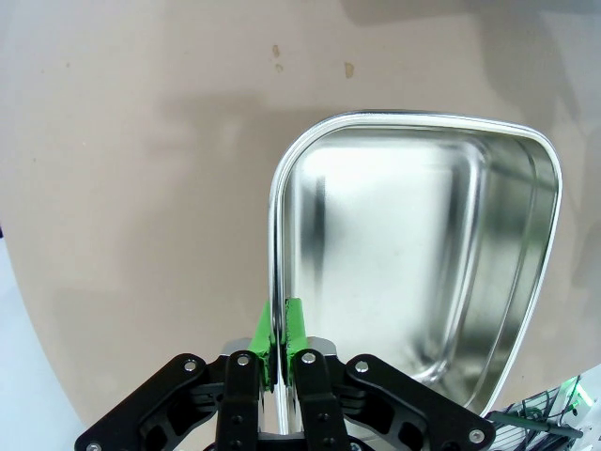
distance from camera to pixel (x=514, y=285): 20.0 cm.
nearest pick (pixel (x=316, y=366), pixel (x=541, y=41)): Pixel (x=316, y=366).
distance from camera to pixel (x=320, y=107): 25.1 cm.
